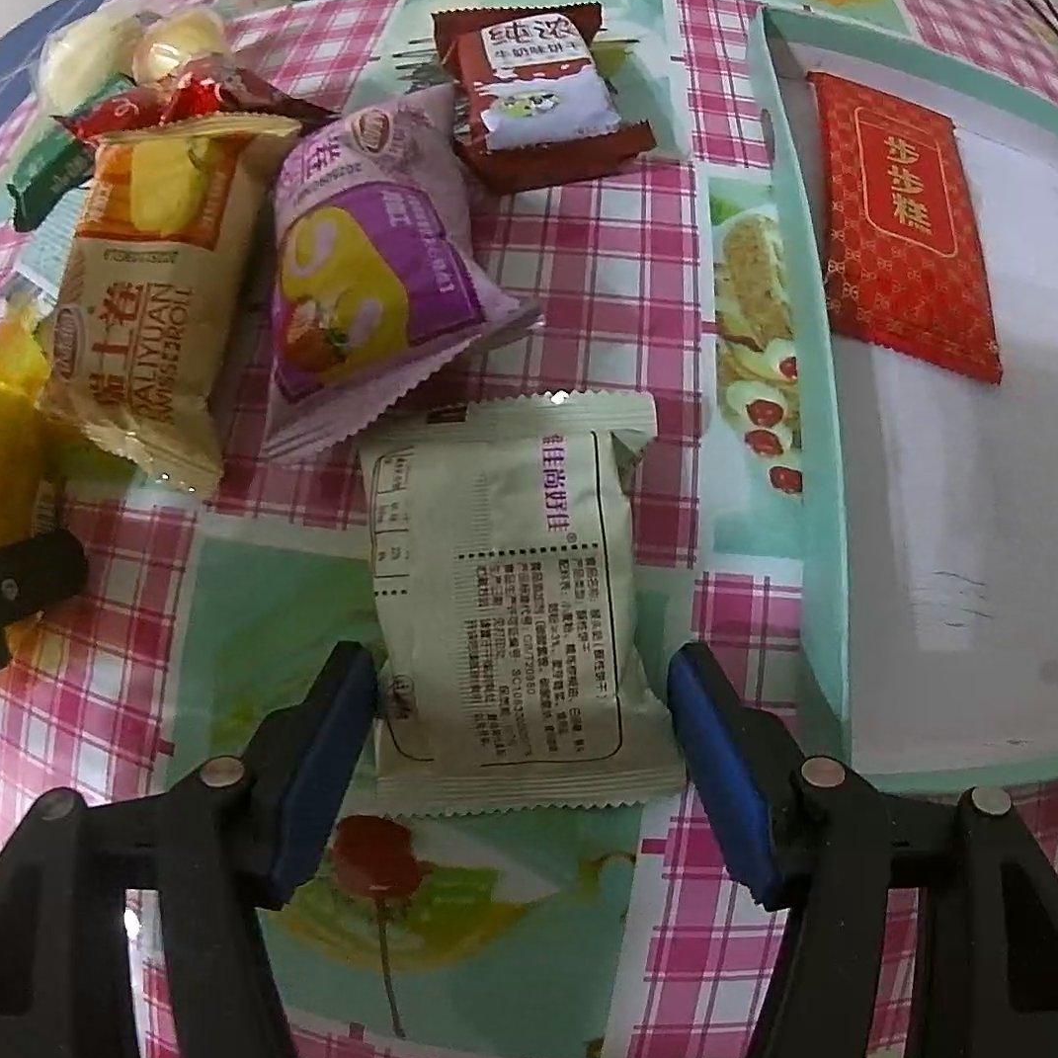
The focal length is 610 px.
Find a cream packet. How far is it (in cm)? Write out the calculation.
Position in the image: (513, 686)
Edges: (378, 610), (634, 595)
Span in pixels = sqrt((634 - 378)**2 + (610 - 595)**2) = 256 px
Physical span ~ 4.9 cm
Depth = focal length * physical span / span in pixels = 610 * 4.9 / 256 = 11.7 cm
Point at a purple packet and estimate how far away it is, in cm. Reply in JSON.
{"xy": [381, 288], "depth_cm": 11.6}
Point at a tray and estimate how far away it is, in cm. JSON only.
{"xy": [1034, 588], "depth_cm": 11.7}
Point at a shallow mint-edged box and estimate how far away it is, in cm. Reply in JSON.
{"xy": [826, 592], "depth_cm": 10.5}
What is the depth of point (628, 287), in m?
0.153
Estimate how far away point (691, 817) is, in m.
0.114
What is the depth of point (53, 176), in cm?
17.4
